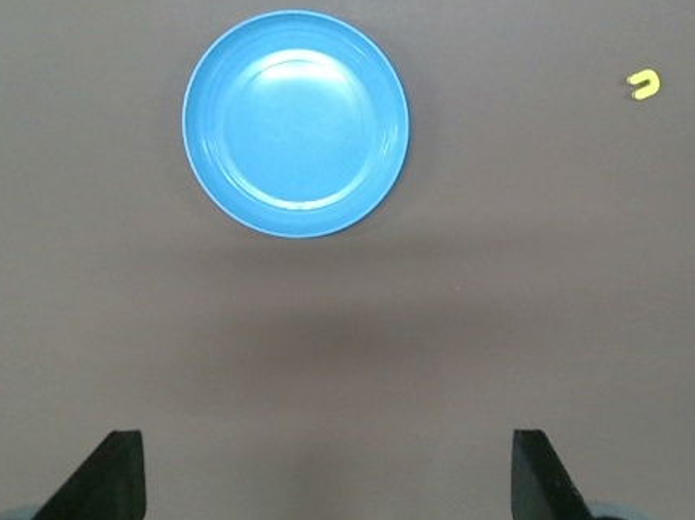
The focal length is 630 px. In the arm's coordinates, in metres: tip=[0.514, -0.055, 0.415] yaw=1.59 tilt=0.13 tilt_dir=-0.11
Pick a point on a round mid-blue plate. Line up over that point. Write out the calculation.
Round mid-blue plate: pixel (294, 113)
Going straight down, the gripper lands at: (365, 180)
Offset right in the picture ≈ -0.063 m
Offset up in the picture ≈ 0.061 m
Picture right, in the arm's axes = (cos(yaw), sin(yaw)) = (cos(1.59), sin(1.59)) = (-0.019, 1.000)
Picture up, in the arm's axes = (-sin(yaw), cos(yaw)) = (-1.000, -0.019)
Move = offset right · picture right + offset up · picture up = -0.063 · (-0.019, 1.000) + 0.061 · (-1.000, -0.019) = (-0.060, -0.064) m
Goal = tip + move = (0.514, -0.055) + (-0.060, -0.064) = (0.454, -0.119) m
Distance to move = √((-0.060)² + (-0.064)²) = 0.088 m
Lined up already (within 0.02 m)? 0.088 ≥ 0.02, so no
